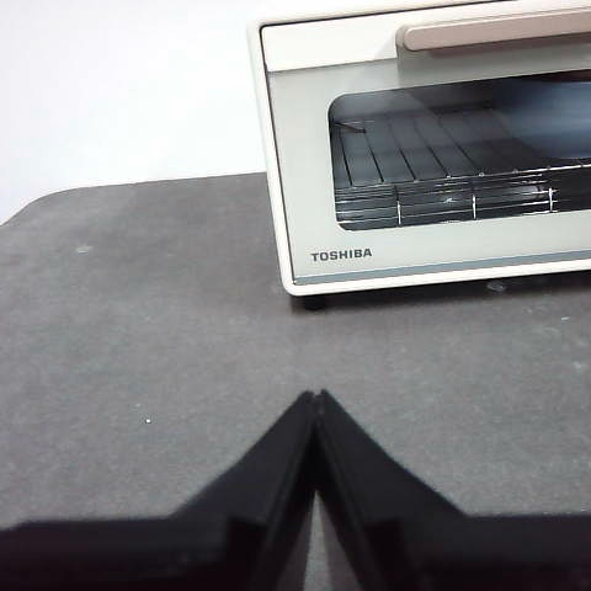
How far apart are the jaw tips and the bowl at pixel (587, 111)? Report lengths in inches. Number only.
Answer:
11.9
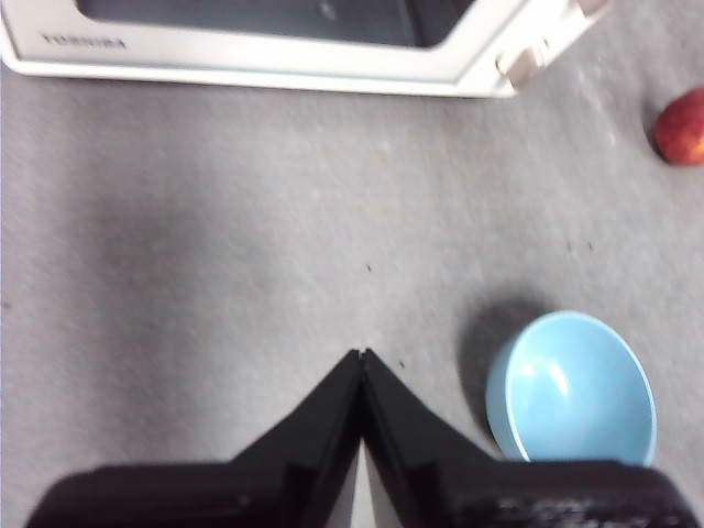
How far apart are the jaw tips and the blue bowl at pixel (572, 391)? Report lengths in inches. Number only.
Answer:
12.3
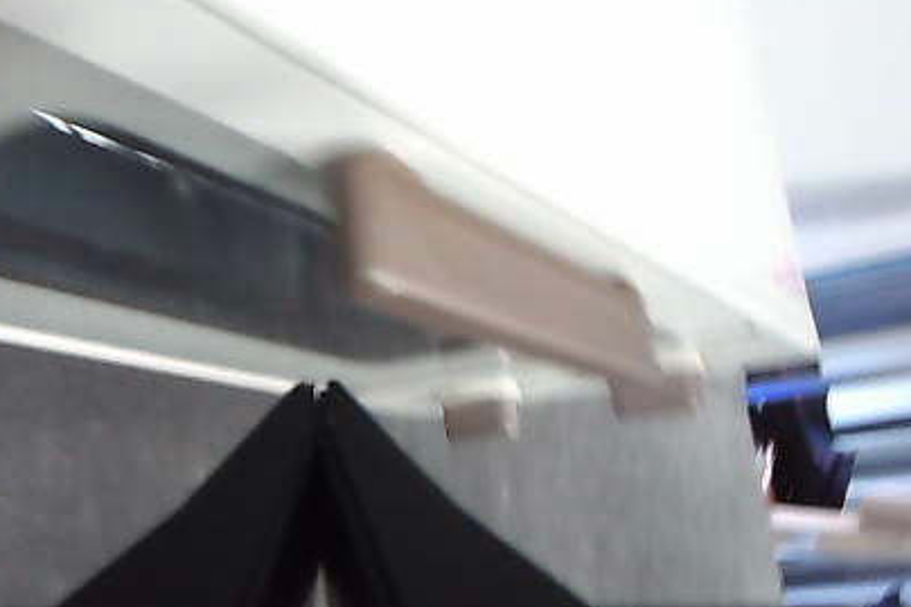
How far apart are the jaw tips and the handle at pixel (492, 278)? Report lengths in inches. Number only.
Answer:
4.0
